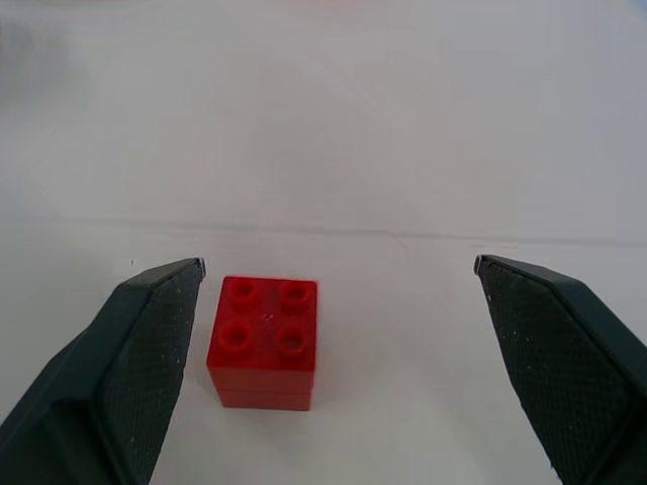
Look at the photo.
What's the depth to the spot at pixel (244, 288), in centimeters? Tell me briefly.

Close to 13.1 cm.

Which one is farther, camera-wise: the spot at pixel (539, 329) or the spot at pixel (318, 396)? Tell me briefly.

Looks like the spot at pixel (318, 396).

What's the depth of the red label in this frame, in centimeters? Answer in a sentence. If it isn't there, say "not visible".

not visible

